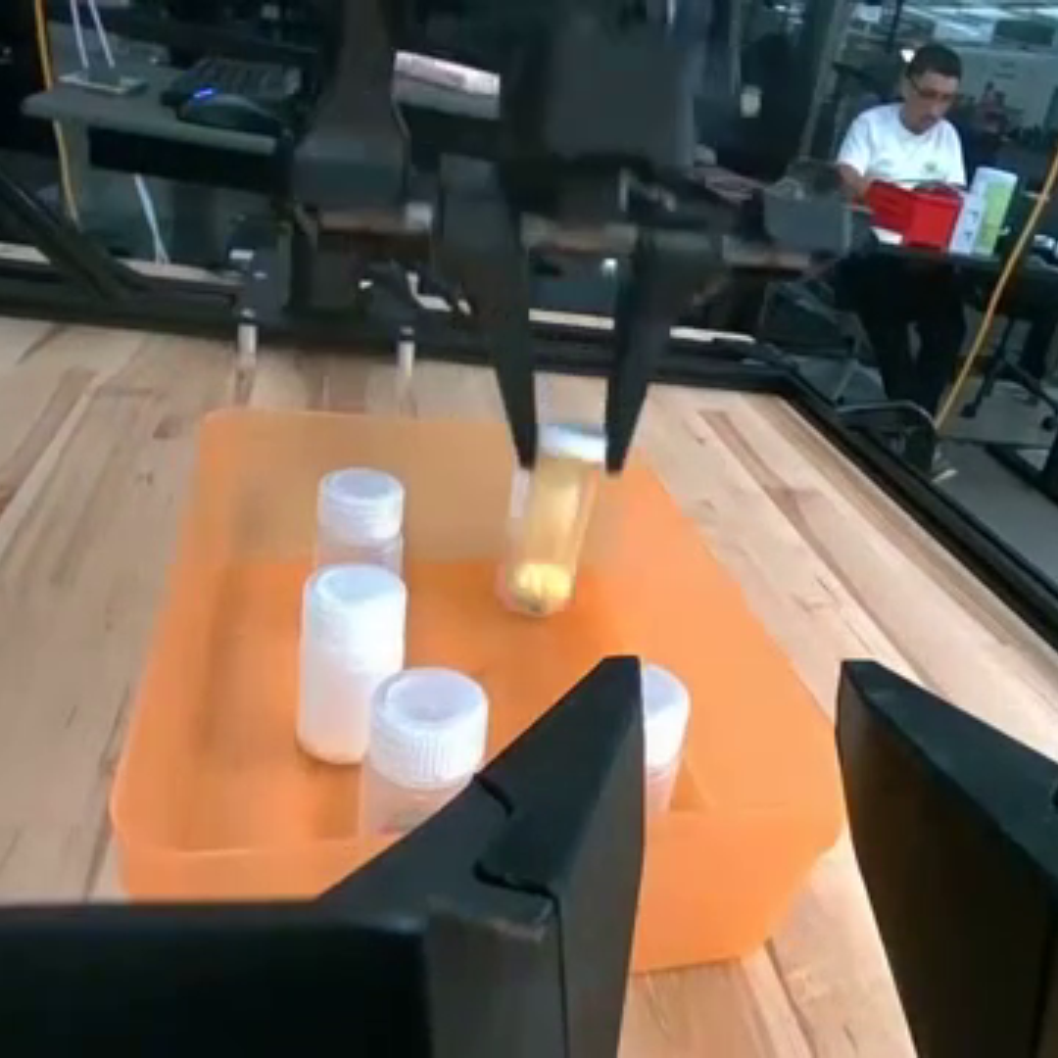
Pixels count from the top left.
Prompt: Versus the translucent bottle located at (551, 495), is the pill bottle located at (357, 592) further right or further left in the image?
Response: left

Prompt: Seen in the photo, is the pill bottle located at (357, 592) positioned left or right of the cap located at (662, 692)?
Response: left

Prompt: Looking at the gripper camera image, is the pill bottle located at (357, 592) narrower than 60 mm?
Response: yep

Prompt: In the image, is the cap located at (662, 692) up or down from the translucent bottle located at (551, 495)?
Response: down

